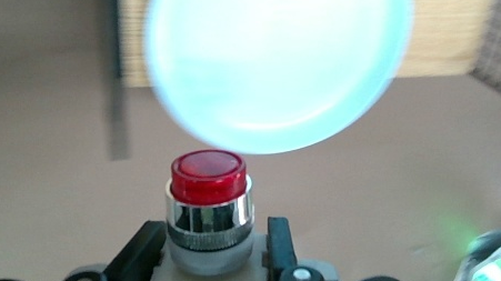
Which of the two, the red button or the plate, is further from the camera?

The plate.

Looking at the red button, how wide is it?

22 millimetres.

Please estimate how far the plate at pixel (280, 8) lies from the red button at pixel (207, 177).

198 millimetres.

